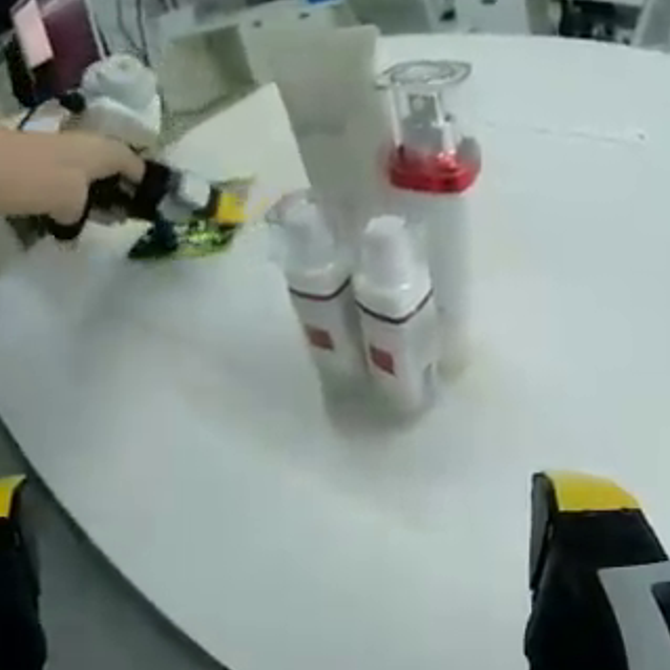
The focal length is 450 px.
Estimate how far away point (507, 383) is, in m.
0.227
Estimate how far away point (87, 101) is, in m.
0.310
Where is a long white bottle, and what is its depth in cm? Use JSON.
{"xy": [395, 290], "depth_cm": 17.5}
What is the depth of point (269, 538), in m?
0.199
